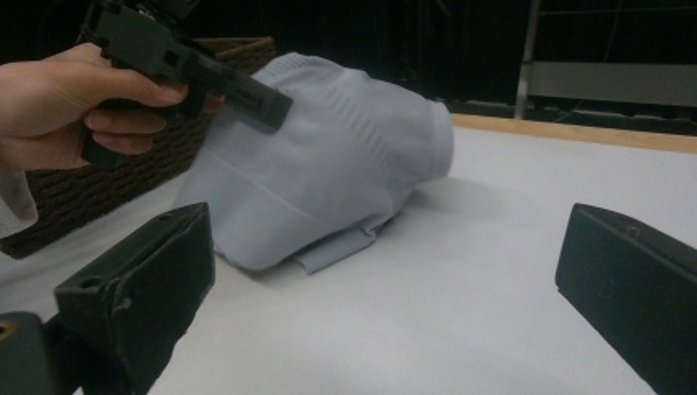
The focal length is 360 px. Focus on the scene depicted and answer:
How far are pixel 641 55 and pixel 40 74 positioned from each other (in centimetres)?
196.8

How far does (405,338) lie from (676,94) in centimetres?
174.1

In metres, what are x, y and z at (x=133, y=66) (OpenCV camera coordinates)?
(-0.132, -0.081, 0.219)

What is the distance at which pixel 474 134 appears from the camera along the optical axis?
447mm

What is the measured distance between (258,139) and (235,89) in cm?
3.4

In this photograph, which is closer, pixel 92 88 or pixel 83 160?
pixel 92 88

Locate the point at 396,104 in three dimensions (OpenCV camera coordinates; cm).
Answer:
(3.4, -6.5, 25.0)

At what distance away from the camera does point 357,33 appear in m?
1.634

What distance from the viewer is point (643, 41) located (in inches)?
57.60

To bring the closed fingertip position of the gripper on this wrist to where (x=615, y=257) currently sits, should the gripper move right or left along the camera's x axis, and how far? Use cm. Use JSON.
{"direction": "right", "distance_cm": 4.4}

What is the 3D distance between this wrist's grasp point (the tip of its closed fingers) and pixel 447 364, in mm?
131

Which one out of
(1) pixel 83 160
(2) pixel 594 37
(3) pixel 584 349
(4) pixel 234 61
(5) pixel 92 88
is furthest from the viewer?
(2) pixel 594 37

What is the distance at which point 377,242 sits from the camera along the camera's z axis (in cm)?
29.2

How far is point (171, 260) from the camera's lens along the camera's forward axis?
0.069m

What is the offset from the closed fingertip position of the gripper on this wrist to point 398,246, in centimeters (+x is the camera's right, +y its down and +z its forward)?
(3.2, 3.2, 17.3)

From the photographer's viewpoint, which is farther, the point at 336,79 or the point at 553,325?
the point at 336,79

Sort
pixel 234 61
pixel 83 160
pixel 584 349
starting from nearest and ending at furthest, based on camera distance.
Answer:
pixel 584 349
pixel 83 160
pixel 234 61

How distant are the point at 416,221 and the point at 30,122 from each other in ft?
0.912

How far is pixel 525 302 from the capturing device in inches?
8.91

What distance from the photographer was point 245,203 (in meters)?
0.248

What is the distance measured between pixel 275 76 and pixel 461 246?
186mm

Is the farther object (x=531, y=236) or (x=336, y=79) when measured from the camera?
(x=531, y=236)

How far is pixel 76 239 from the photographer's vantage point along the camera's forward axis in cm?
34.7

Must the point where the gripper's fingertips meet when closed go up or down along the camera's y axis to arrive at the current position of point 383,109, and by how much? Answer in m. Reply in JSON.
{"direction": "up", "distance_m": 0.066}

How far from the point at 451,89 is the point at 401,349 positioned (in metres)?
2.113

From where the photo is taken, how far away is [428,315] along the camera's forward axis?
227 mm

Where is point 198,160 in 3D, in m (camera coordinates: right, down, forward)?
(-0.113, -0.028, 0.268)
